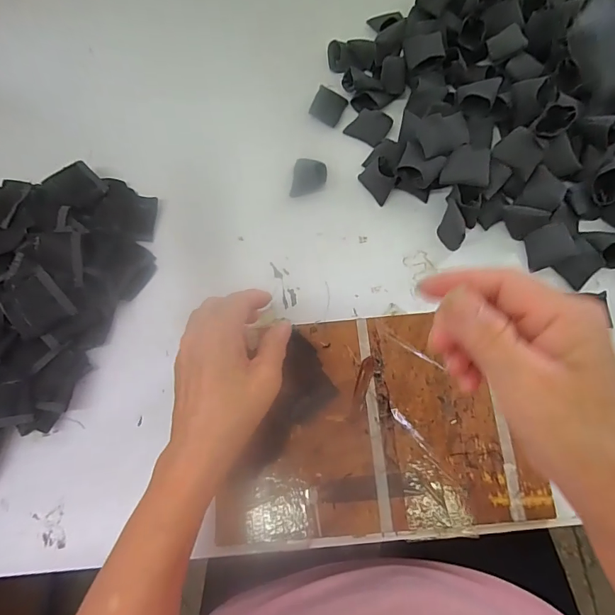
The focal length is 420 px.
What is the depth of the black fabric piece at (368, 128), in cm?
45.8
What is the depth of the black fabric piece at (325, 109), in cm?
47.2
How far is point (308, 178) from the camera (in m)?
0.434
